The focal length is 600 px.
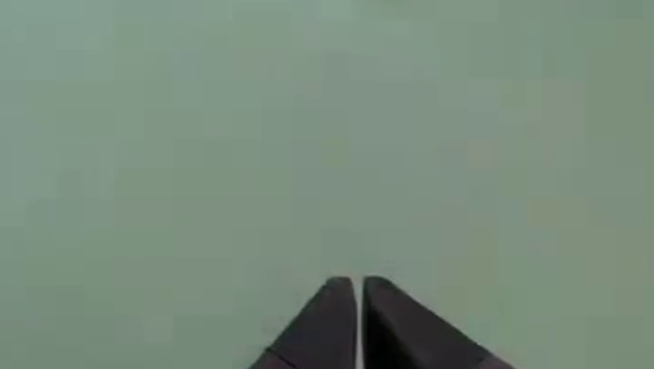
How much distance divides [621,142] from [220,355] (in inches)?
5.98

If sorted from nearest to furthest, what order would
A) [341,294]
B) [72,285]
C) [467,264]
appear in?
[341,294], [72,285], [467,264]

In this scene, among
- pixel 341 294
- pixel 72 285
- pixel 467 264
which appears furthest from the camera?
pixel 467 264

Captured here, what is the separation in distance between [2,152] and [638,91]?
204 millimetres

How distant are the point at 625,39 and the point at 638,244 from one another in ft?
0.256

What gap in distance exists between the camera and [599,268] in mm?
186

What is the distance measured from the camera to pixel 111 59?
165 mm

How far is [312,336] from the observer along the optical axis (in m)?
0.080

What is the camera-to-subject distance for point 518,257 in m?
0.180

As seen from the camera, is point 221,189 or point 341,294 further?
point 221,189

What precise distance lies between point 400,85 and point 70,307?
11.5 centimetres

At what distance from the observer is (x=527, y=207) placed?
0.186 m

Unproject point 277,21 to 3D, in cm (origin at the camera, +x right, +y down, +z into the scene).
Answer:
(-1.6, -5.0, 18.4)

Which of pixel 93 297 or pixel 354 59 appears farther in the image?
pixel 354 59

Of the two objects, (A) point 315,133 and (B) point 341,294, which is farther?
(A) point 315,133

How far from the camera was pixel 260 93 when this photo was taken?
0.170 metres

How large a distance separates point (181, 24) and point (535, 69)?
0.117 m

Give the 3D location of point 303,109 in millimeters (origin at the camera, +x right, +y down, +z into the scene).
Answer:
(-7, -21, 172)

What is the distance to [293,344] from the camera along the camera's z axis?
77 millimetres

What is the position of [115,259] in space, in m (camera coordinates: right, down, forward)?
(-0.050, 0.018, 0.137)

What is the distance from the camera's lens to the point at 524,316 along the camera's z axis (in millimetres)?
173

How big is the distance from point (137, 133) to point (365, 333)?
0.089 m

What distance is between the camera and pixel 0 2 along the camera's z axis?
0.530ft
